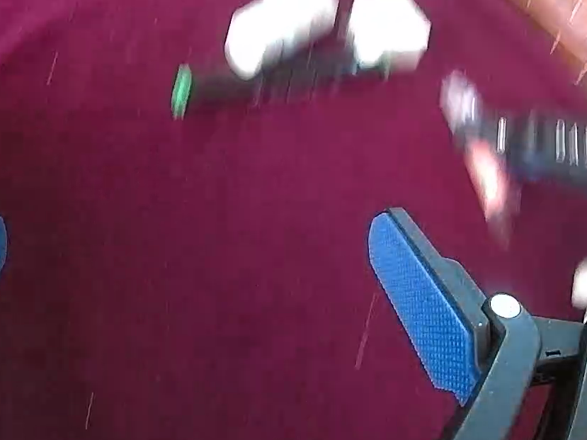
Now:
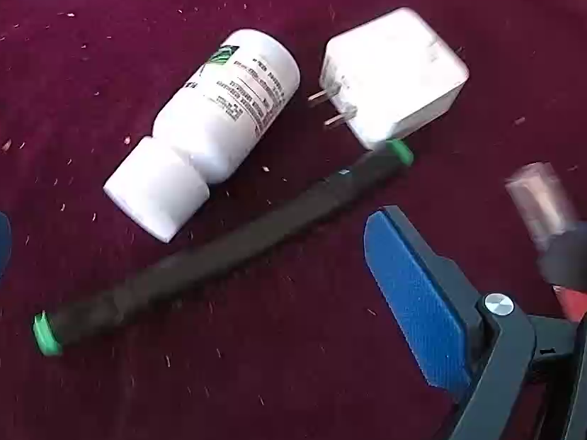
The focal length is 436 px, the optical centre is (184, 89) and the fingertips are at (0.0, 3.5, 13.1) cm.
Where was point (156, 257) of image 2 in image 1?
[247, 80]
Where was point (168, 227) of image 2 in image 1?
[259, 64]
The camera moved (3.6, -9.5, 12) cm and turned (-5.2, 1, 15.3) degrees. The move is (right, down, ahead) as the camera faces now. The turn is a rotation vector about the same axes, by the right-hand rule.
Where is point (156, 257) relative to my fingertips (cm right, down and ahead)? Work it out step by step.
In image 1: (247, 80)
Lens distortion: small
With the camera's turn undone = (247, 80) rotated by (5.2, -1, -15.3) degrees = (230, 25)
Disparity in y = 25 − 257 = -232 px
Pixels from centre = 25 − 89 = -64 px
Depth = (focal length × move down − pixels from centre × move ahead) / disparity = (436 × (-9.5) − (-64) × 12) / (-232) = (-4142 − (-768)) / (-232) = -3374 / (-232) = 14.5 cm
Right of the camera ≈ -1.0 cm
Down from the camera ≈ 5.9 cm
Offset = (right, down, depth) − fingertips = (-1.0, 5.9, 14.5) − (0.0, 3.5, 13.1) = (-1.0, 2.4, 1.4) cm
If I closed now, would that point be between the fingertips? no
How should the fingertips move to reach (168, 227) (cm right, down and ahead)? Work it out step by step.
In image 1: (259, 64)
Lens distortion: small
With the camera's turn undone = (259, 64) rotated by (5.2, -1, -15.3) degrees = (237, 6)
Disparity in y = 6 − 227 = -221 px
Pixels from centre = 6 − 89 = -83 px
Depth = (focal length × move down − pixels from centre × move ahead) / disparity = (436 × (-9.5) − (-83) × 12) / (-221) = (-4142 − (-996)) / (-221) = -3146 / (-221) = 14.2 cm
Right of the camera ≈ -0.5 cm
Down from the camera ≈ 4.7 cm
Offset = (right, down, depth) − fingertips = (-0.5, 4.7, 14.2) − (0.0, 3.5, 13.1) = (-0.5, 1.2, 1.1) cm
If I closed now, would that point be between the fingertips? maybe
